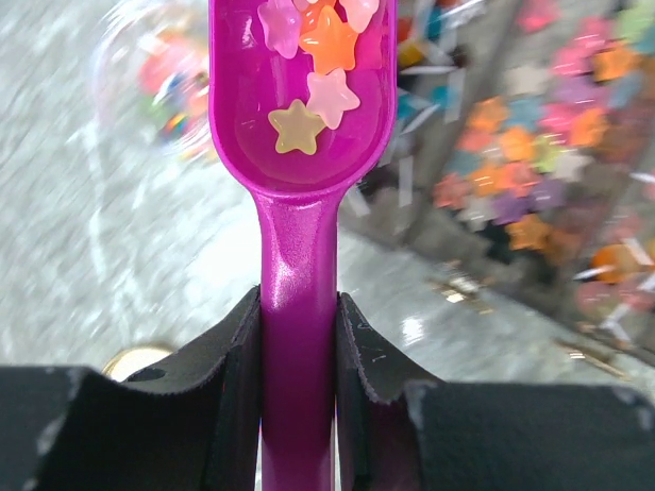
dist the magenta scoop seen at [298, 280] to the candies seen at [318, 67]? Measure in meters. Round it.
Roughly 0.06 m in a straight line.
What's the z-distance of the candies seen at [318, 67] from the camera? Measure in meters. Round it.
Roughly 0.12 m from the viewpoint.
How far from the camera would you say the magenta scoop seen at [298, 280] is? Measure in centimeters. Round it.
Roughly 12 cm from the viewpoint.
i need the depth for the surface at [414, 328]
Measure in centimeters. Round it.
Around 27 cm.
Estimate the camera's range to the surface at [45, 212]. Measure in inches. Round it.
Estimated at 12 in.
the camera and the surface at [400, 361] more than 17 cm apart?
nope
